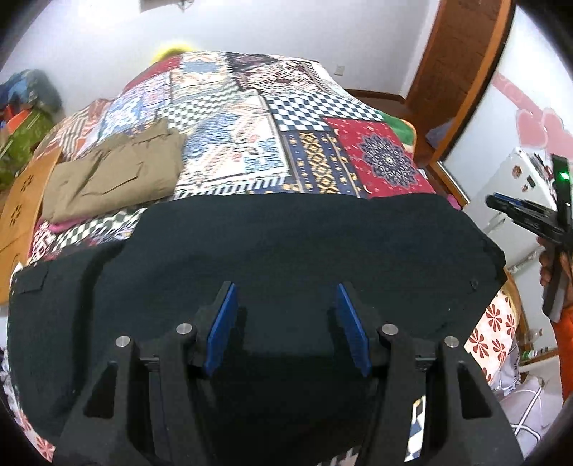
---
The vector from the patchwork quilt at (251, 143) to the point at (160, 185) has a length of 5.3 inches.
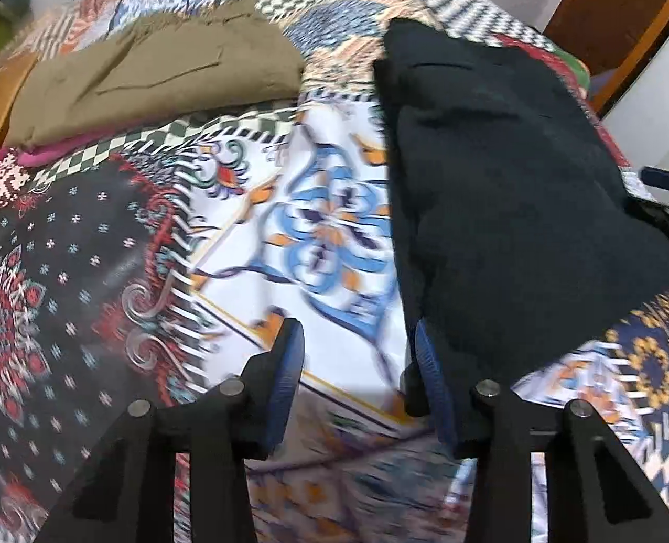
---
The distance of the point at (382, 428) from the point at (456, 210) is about 3.8 inches.
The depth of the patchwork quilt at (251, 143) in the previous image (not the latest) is 11.3 inches.
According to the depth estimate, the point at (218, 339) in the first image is 3.1 inches from the camera.
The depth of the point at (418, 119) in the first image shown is 65.3 inches.
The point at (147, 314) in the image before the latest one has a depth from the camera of 5.0 inches.
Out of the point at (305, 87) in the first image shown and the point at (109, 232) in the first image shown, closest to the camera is the point at (109, 232) in the first image shown.
